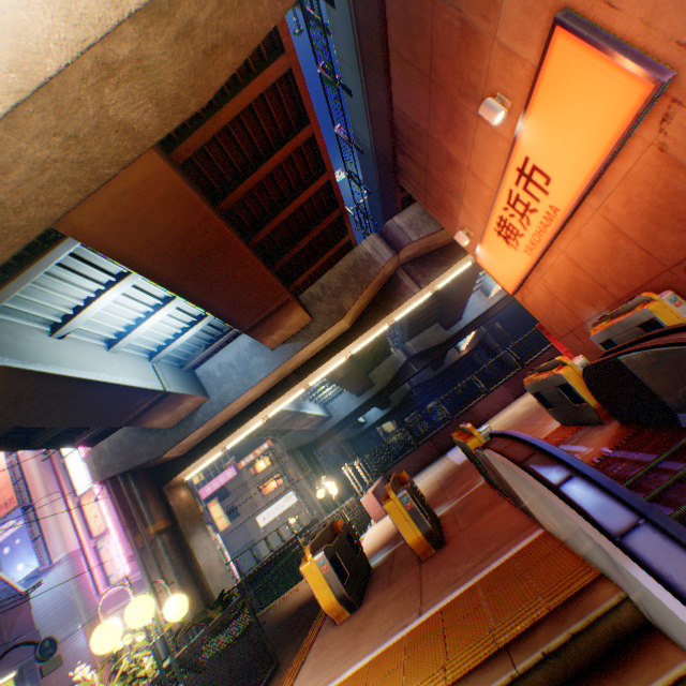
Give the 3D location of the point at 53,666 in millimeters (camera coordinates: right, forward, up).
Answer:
(-7991, 9453, -8907)

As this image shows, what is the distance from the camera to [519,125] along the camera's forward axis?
6.05m

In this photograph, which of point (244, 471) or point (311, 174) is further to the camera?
point (244, 471)

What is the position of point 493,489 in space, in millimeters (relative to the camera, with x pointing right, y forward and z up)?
(2787, 6348, -2708)

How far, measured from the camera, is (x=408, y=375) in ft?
118

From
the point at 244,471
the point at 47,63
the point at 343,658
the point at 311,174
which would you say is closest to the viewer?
the point at 47,63

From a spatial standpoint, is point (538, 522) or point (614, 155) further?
point (614, 155)

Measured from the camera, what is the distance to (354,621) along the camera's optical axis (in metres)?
5.21

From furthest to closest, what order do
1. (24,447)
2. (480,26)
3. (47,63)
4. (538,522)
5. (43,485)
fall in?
1. (43,485)
2. (24,447)
3. (480,26)
4. (538,522)
5. (47,63)

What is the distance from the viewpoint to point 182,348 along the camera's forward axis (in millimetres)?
13266

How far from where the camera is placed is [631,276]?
6336mm

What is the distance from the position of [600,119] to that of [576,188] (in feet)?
4.07

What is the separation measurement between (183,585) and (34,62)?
16.2m

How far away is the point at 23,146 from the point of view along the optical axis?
4.02 metres

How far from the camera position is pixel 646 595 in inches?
77.3

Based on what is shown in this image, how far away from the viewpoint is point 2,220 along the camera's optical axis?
4469 millimetres

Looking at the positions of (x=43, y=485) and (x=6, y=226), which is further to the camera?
(x=43, y=485)

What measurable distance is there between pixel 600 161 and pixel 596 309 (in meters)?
3.71

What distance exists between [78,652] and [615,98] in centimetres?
3490

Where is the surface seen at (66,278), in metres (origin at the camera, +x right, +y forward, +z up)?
(-6.67, 8.29, 1.57)

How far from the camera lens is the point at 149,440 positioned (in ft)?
47.3

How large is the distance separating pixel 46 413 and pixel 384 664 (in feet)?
33.4

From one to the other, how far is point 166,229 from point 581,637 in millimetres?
8231
